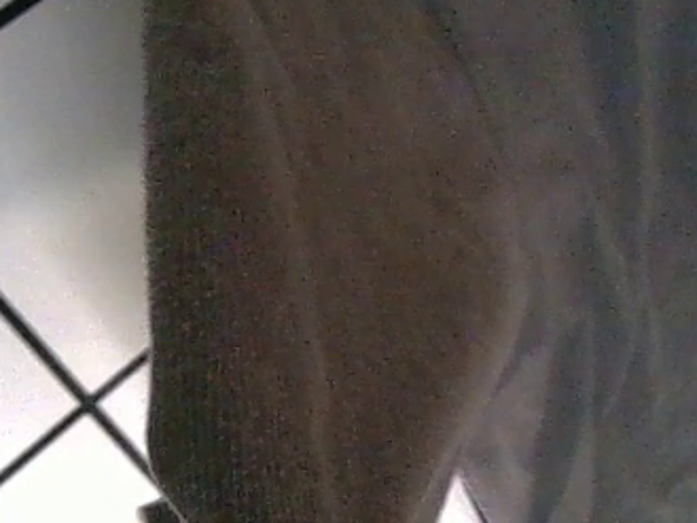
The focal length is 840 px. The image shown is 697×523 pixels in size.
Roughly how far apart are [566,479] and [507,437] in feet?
0.23

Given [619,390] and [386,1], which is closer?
[386,1]

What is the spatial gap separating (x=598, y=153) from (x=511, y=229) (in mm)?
62

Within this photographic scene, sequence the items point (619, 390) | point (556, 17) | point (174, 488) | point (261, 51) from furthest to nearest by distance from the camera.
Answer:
point (619, 390), point (556, 17), point (261, 51), point (174, 488)

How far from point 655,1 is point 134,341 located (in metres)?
0.24

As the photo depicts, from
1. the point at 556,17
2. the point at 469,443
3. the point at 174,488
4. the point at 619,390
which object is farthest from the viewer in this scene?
the point at 619,390

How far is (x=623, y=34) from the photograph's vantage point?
1.078 ft

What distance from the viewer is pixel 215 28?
0.20 m

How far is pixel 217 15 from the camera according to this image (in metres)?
0.20

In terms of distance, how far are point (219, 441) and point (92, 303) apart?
161 millimetres

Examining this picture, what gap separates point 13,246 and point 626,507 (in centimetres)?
37.4

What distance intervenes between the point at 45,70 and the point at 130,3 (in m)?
0.03

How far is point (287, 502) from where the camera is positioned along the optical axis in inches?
3.38

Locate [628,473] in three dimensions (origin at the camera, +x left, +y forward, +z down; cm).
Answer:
(-15.2, 45.3, 11.5)

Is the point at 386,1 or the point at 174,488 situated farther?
the point at 386,1

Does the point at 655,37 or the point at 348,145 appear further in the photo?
the point at 655,37

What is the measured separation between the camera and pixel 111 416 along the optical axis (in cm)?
25.0

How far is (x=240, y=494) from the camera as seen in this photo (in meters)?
0.08

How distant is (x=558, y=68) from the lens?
1.041ft

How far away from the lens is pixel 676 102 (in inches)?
14.58

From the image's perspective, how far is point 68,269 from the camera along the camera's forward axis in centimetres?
22.9

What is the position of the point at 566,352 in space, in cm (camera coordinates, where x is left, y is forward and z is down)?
(-9.7, 37.8, 4.1)

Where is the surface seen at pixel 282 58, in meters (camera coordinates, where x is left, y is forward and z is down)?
(0.018, 0.231, -0.054)
